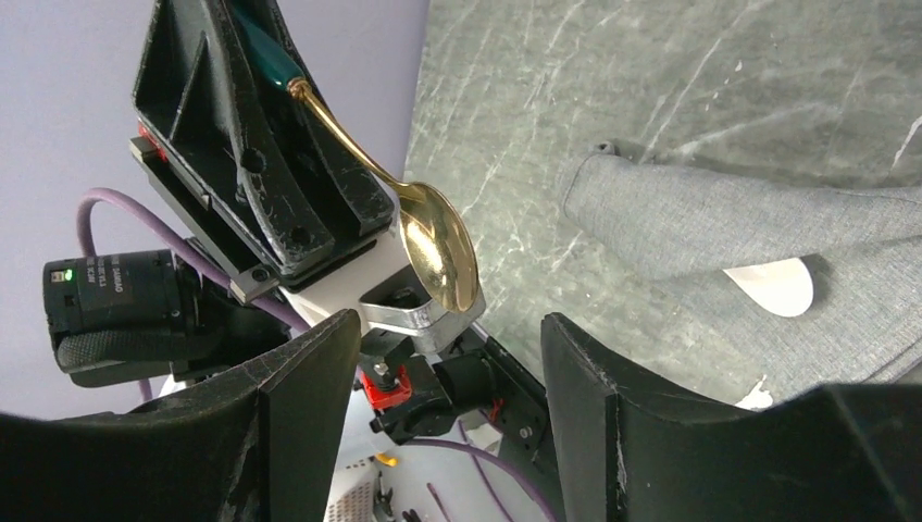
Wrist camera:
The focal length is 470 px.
**Question:** Seen from the camera, in which direction would pushing the gold spoon at pixel x=433, y=233 sideways first bring it nearer to the white curved spoon at pixel x=776, y=283: left or right?
**Answer:** right

**Question:** Subtracting the camera distance of the white curved spoon at pixel x=776, y=283 from that of the gold spoon at pixel x=433, y=233, is the result positive or negative?
**Answer:** negative

**Question:** Someone named the side of the gold spoon at pixel x=433, y=233 that the white curved spoon at pixel x=776, y=283 is on and got it right. Which side did they name, left or right?
**Answer:** right

**Question:** If the gripper always grabs whichever remaining object is closest to the camera, would it grab the gold spoon at pixel x=433, y=233 later than the white curved spoon at pixel x=776, y=283?
**Answer:** no

